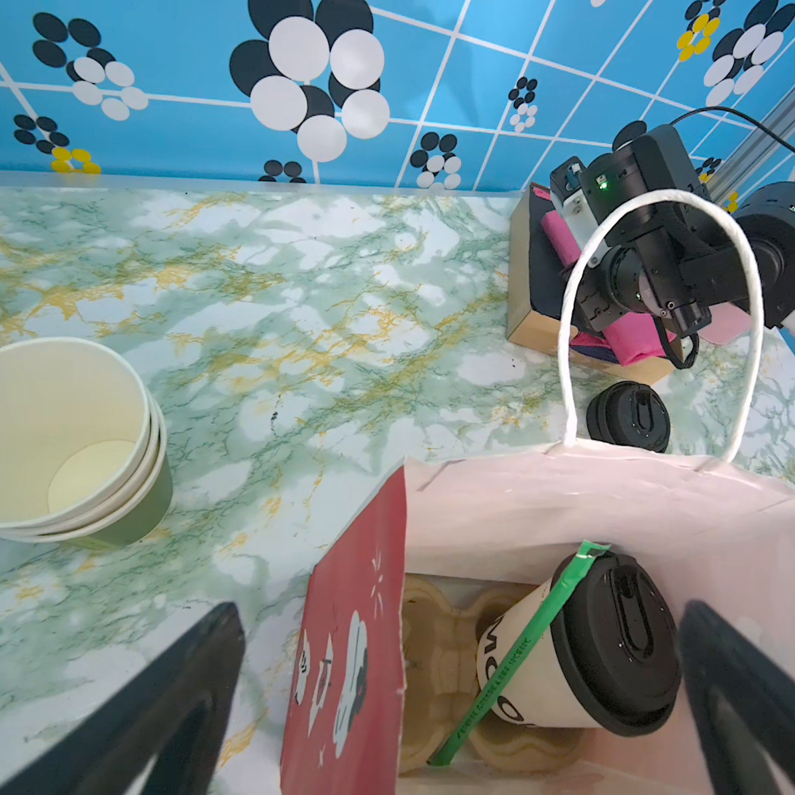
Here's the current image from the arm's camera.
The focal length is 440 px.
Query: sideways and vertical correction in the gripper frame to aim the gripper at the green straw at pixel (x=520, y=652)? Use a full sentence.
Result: It's 0.036 m right and 0.154 m down in the gripper's frame.
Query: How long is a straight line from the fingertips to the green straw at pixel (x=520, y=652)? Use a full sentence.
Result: From the end effector fingertips to the green straw at pixel (x=520, y=652) it is 0.184 m.
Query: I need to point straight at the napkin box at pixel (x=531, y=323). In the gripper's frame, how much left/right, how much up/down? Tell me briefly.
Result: Move 0.086 m right and 0.089 m down.
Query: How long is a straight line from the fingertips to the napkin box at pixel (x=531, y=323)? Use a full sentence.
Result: From the end effector fingertips to the napkin box at pixel (x=531, y=323) it is 0.412 m.
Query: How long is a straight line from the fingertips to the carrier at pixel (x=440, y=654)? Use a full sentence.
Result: From the end effector fingertips to the carrier at pixel (x=440, y=654) it is 0.262 m.
